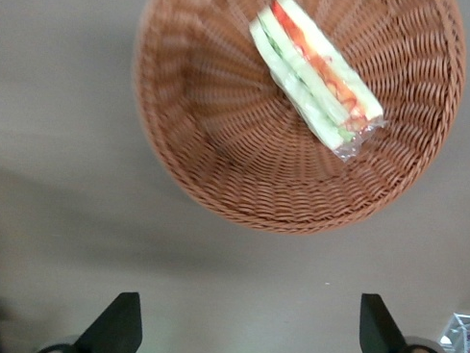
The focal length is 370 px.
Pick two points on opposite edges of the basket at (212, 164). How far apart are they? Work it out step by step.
Real size: about 29.1 cm
Edge pixels: (136, 88), (462, 88)
Size in the image = 462 - 136 = 326 px
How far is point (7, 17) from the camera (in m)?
0.338
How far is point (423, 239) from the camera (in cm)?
48.1
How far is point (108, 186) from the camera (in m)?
0.422
